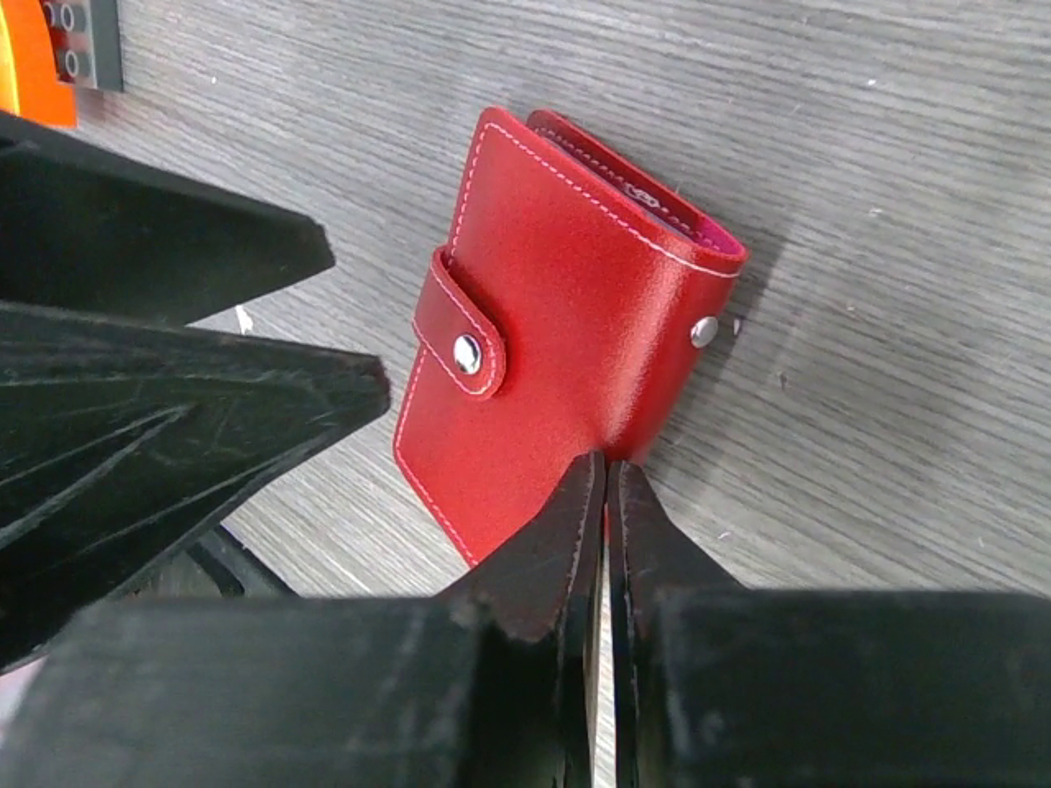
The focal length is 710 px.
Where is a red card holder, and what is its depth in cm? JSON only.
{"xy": [582, 274], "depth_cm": 14.4}
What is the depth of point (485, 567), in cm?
8.9
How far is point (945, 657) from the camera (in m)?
0.032
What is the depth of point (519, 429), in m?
0.166
